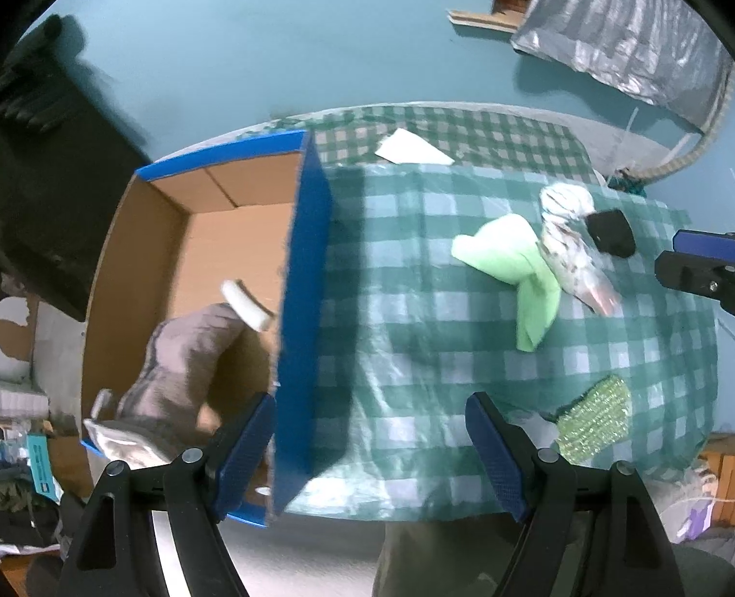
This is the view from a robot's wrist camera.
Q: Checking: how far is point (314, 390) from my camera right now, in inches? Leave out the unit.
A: 10
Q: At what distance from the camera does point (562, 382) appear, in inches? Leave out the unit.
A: 10
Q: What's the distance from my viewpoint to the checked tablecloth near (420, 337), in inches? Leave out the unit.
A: 11
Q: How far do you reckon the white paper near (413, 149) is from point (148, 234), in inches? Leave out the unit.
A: 26
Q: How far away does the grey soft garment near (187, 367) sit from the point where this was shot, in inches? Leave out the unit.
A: 7
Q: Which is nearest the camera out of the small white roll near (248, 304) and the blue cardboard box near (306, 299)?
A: blue cardboard box
